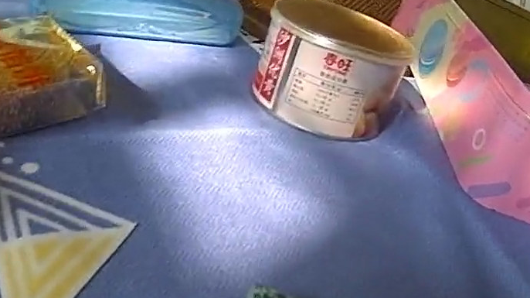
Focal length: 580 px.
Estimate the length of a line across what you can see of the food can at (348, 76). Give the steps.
True size ≈ 7.8 cm
Endpoints: (263, 48), (395, 92)
Size in pixels = √((395 - 263)² + (92 - 48)²) = 139 px
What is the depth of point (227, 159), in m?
0.266
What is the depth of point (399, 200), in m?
0.291
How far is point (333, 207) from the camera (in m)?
0.268
